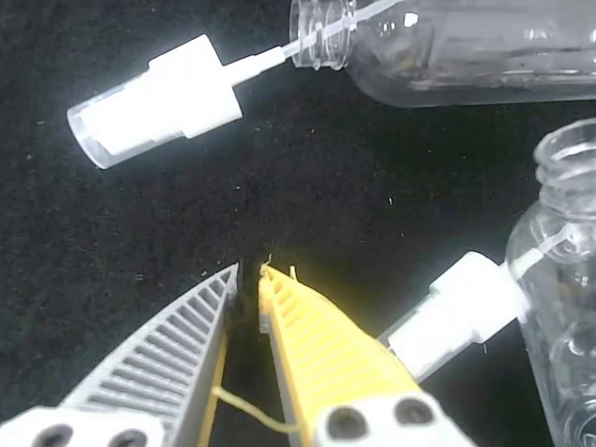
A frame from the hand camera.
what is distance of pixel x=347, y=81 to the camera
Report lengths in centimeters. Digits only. 14.0
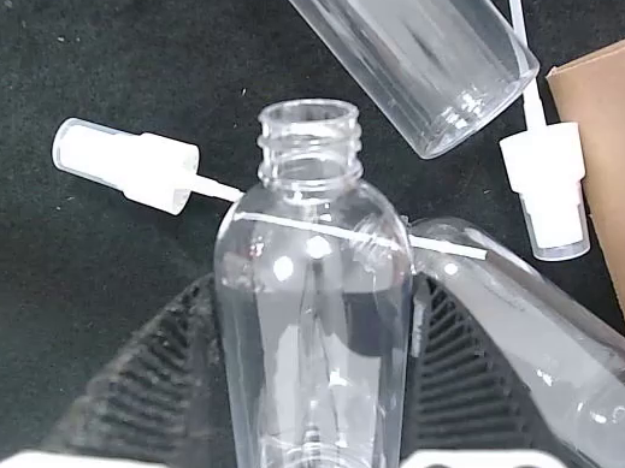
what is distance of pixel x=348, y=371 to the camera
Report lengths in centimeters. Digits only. 11.4
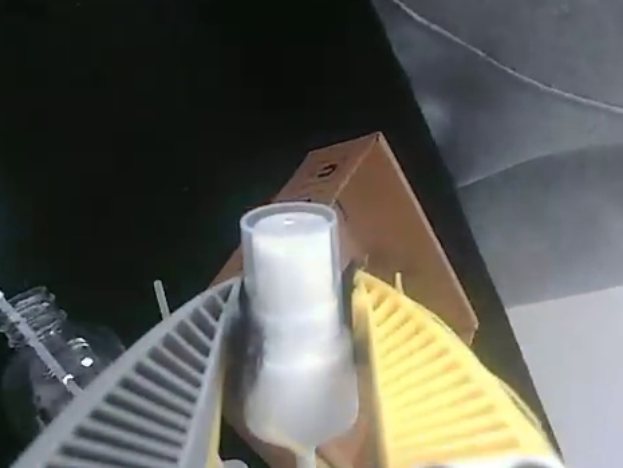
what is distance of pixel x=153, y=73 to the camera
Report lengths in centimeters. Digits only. 28.3
